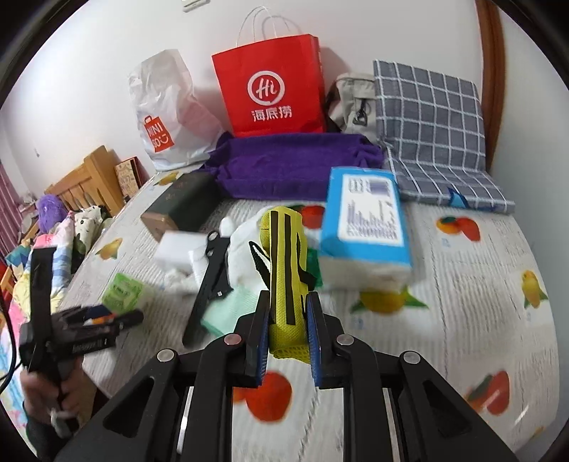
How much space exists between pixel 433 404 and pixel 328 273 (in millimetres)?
169

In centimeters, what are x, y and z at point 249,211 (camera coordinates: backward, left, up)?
(-34.6, 6.4, 4.8)

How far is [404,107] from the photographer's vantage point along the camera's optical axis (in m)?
0.317

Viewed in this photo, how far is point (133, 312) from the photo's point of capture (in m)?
0.198

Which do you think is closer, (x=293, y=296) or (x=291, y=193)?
(x=293, y=296)

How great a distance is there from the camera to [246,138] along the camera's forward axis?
0.495m

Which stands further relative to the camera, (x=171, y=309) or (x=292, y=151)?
(x=292, y=151)

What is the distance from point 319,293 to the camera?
231mm

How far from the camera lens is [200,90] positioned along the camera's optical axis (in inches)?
20.04

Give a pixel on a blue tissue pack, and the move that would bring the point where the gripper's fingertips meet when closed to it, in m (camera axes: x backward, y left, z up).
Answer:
[366, 220], offset (-0.084, -0.078, 0.058)

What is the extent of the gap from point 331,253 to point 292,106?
0.387m

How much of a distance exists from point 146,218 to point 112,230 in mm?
226

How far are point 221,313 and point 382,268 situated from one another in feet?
0.487

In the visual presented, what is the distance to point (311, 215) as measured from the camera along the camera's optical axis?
31.9 centimetres

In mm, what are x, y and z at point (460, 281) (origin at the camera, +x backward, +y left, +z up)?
(-203, -208, -48)

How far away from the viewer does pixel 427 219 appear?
27.8 centimetres

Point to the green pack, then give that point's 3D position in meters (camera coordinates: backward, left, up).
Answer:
(123, 292), at (-0.213, 0.210, -0.064)

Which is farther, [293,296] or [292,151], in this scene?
[292,151]

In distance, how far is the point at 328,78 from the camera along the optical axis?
447mm
